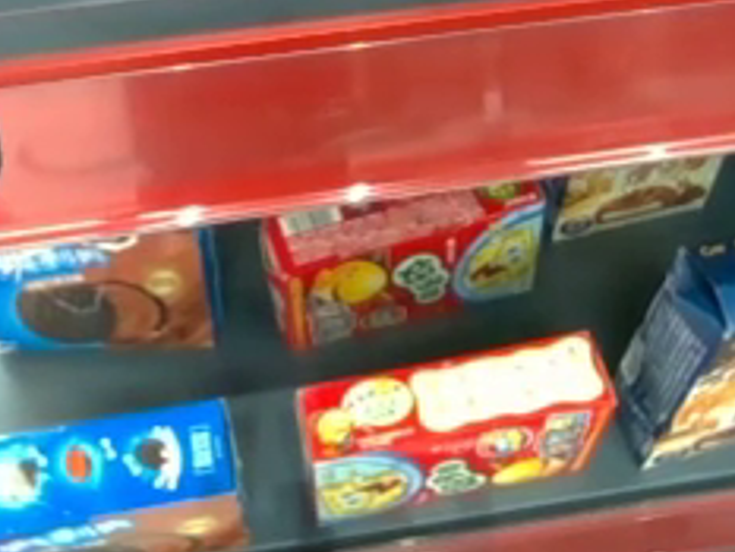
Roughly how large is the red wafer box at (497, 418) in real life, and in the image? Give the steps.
Real size ≈ 14.6 cm
Edge pixels: (306, 456), (612, 396)
Size in the image = √((612 − 306)² + (456 − 396)²) = 312 px
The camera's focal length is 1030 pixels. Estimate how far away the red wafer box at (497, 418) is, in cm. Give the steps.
Depth = focal length × real size / size in the image = 1030 × 14.6 / 312 = 48.2 cm
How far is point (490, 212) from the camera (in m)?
0.525
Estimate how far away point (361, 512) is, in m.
0.513
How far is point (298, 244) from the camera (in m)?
0.512
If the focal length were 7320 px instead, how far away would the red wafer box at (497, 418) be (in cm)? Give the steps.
Depth = focal length × real size / size in the image = 7320 × 14.6 / 312 = 342.5 cm
